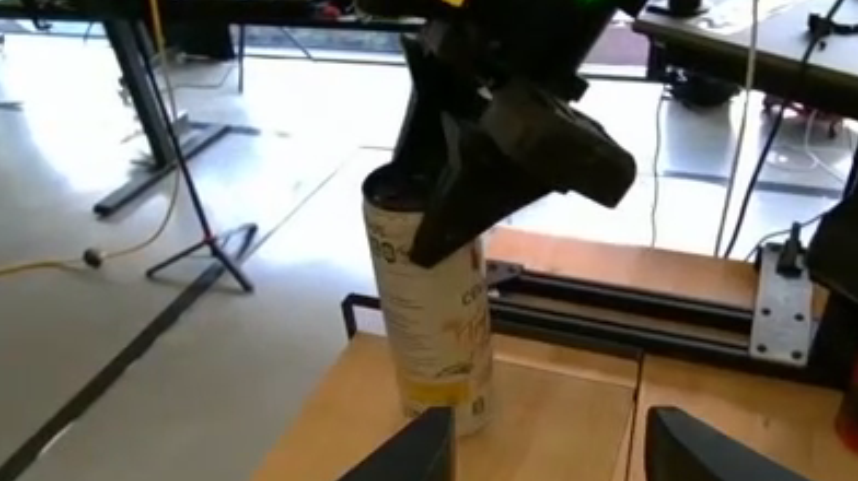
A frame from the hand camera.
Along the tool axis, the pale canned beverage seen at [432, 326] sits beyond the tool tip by 9.7 inches.
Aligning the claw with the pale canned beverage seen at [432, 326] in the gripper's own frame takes 1.5 inches left and 3.0 inches down.
